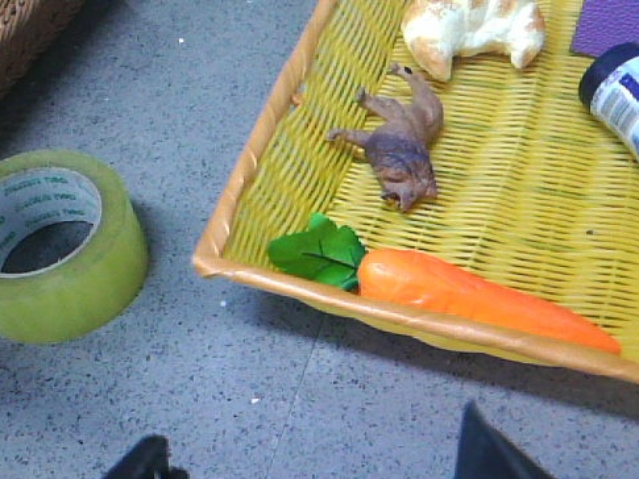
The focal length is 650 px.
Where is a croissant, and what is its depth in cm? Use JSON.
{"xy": [442, 29], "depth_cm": 44.7}
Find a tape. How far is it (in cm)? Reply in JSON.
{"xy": [32, 191], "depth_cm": 40.2}
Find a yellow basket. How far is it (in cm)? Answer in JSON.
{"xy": [547, 209], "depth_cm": 40.6}
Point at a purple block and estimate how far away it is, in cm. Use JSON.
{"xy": [608, 23], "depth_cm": 45.0}
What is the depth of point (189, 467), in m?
0.338
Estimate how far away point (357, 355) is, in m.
0.368
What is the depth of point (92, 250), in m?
0.358
